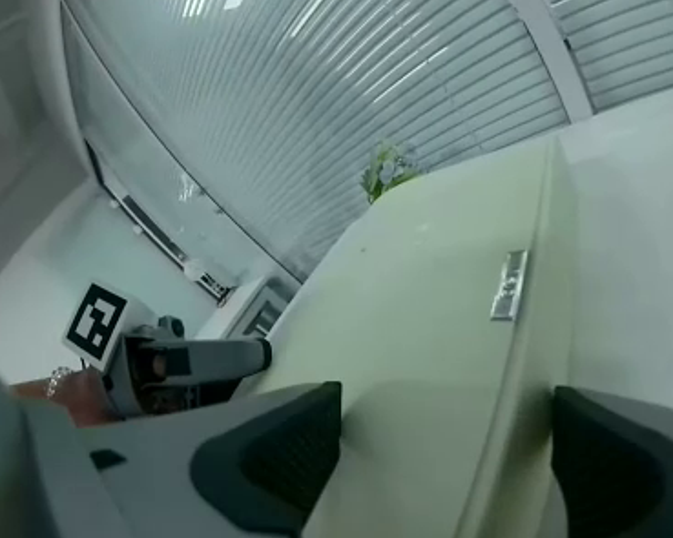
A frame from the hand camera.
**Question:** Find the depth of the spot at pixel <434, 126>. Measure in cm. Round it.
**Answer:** 40 cm.

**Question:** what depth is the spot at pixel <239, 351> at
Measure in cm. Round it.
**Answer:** 20 cm or so.

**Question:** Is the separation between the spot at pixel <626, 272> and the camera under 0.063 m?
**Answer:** No

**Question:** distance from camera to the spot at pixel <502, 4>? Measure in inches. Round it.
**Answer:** Depth: 8 in.

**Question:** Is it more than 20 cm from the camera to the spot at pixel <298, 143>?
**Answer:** Yes

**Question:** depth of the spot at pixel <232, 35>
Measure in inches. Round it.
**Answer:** Maybe 19 in.

